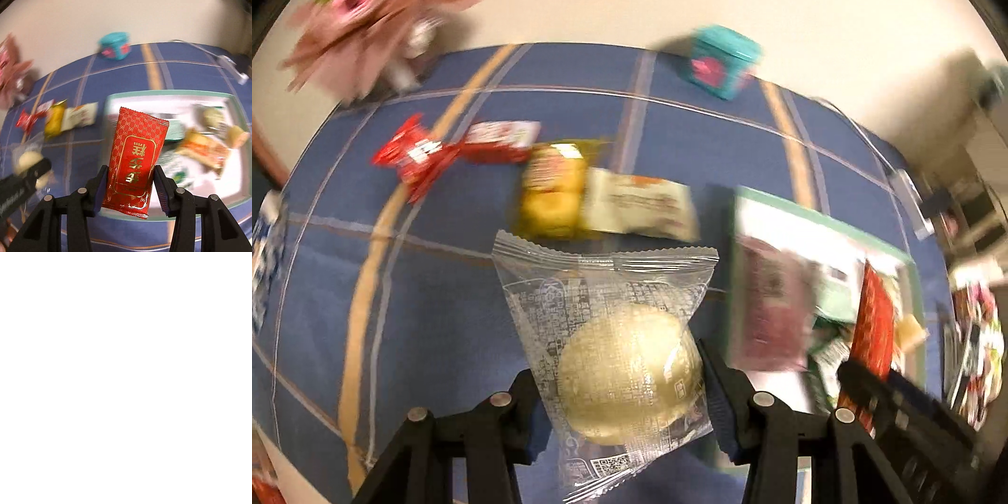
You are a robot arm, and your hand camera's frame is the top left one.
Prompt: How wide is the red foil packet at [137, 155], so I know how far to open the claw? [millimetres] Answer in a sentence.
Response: The real width of the red foil packet at [137, 155] is roughly 45 mm.

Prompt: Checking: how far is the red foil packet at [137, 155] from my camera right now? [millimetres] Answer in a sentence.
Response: The distance between the lens and the red foil packet at [137, 155] is 118 mm.

